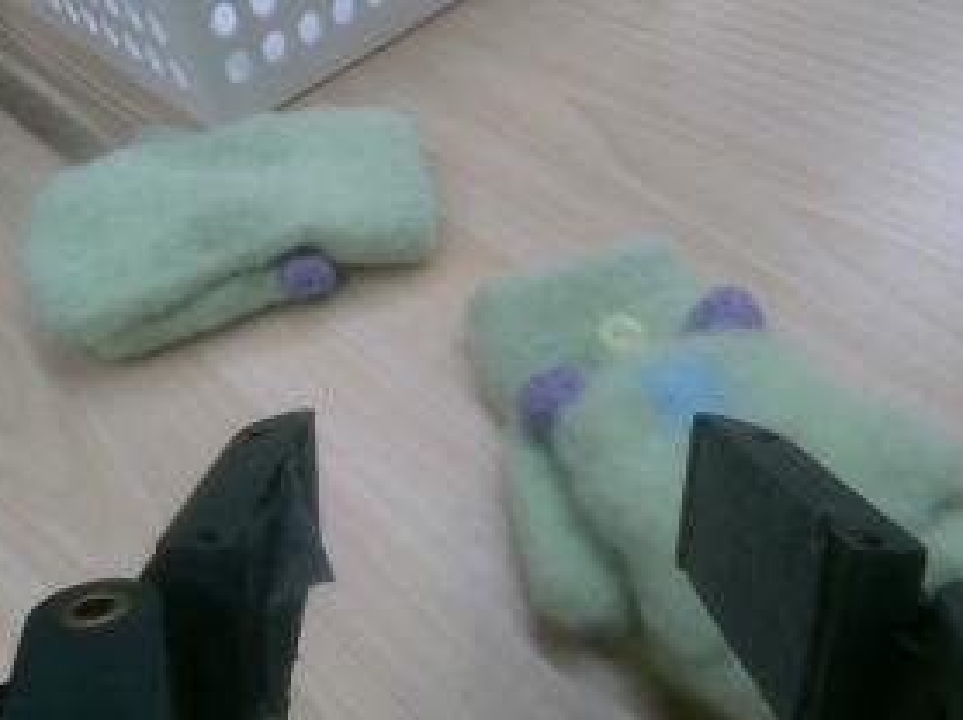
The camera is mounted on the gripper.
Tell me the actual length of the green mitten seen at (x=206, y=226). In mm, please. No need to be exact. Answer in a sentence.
It measures roughly 111 mm.
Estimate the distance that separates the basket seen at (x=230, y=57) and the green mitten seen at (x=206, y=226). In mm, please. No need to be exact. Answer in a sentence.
The distance is about 77 mm.
